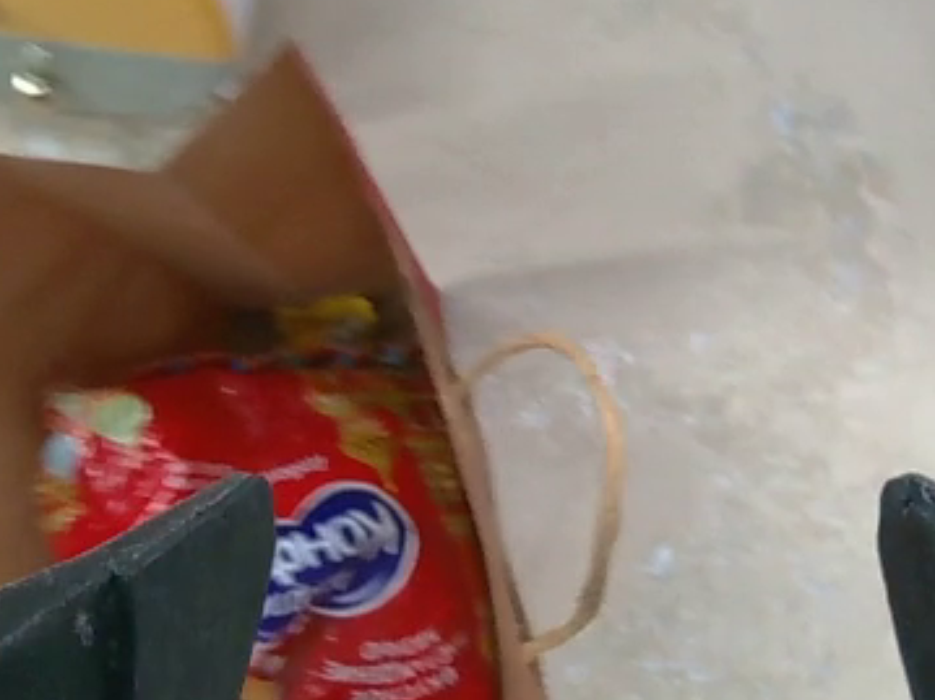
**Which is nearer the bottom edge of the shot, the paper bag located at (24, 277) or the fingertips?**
the fingertips

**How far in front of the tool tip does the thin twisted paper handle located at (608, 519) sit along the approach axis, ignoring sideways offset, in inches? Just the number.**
7.8

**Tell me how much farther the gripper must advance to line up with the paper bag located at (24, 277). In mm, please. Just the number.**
167

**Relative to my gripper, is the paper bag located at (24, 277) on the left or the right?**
left

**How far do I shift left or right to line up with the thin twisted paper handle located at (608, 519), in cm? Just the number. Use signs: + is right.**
+1.5

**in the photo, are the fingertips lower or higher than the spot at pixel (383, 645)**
higher

